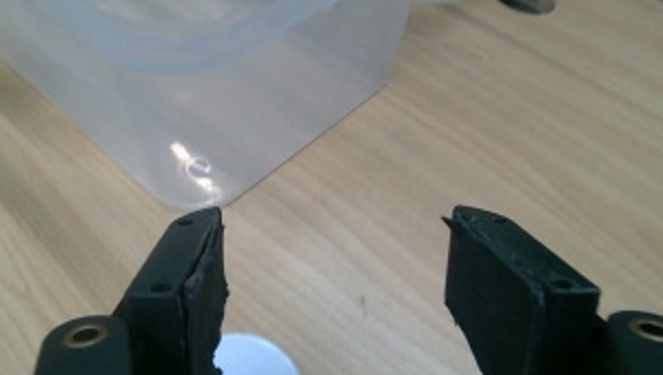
**Question:** Could you estimate how far pixel x=395, y=125 is from the camera in inches?
**Answer:** Approximately 11.3 inches

**Question:** Could you estimate how far pixel x=140, y=331 is from the camera in inches?
**Answer:** Approximately 2.7 inches

**Question:** Could you estimate how far pixel x=14, y=1 is from the camera in inches?
**Answer:** Approximately 8.2 inches

**Question:** Could you estimate how far pixel x=300, y=9 is from the camera in inches?
**Answer:** Approximately 7.1 inches

**Question:** Could you estimate how far pixel x=551, y=123 is from the camera in inches?
**Answer:** Approximately 12.0 inches

**Question:** Could you estimate how far pixel x=313, y=74 is from the camera in inches?
**Answer:** Approximately 9.3 inches

**Question:** What's the depth to pixel x=584, y=25 in inches?
**Answer:** Approximately 14.9 inches

